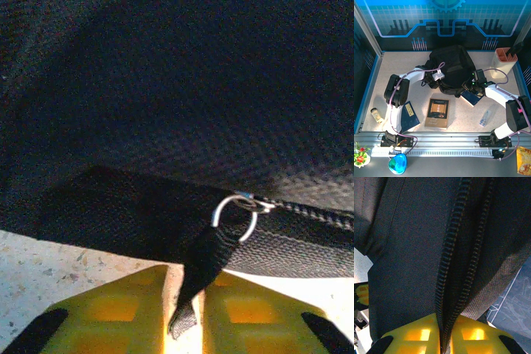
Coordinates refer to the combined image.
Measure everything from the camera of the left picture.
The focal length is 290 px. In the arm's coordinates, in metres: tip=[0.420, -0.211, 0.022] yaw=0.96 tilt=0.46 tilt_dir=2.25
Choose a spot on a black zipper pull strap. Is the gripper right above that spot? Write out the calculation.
Black zipper pull strap: at (202, 261)
Spot straight below the gripper: (183, 282)
Gap right in the image ≈ 0.004 m
Gap up in the image ≈ 0.010 m
Image right, in the arm's axes = (cos(yaw), sin(yaw)) = (cos(0.96), sin(0.96)) = (0.574, 0.819)
Image up, in the arm's axes = (-sin(yaw), cos(yaw)) = (-0.819, 0.574)
Move = gap right × image right + gap up × image up = 0.004 × (0.574, 0.819) + 0.010 × (-0.819, 0.574) = (-0.006, 0.009) m
Target = tip + move = (0.420, -0.211) + (-0.006, 0.009) = (0.414, -0.202) m
Length of the move = √((-0.006)² + 0.009²) = 0.011 m
Lined up (within 0.02 m)? 0.011 < 0.02, so yes
